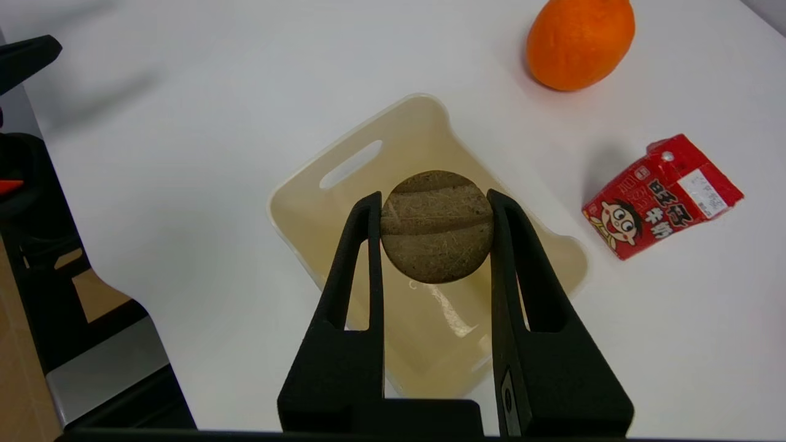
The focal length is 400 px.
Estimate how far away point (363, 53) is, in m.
0.355
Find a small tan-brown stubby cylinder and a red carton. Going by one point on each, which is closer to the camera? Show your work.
Small tan-brown stubby cylinder: pixel (437, 228), depth: about 10.8 cm
Red carton: pixel (663, 196), depth: about 22.7 cm
Compare the depths: 10.8 < 22.7
Closer: small tan-brown stubby cylinder
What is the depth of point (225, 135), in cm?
32.8
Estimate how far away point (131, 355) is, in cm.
36.7
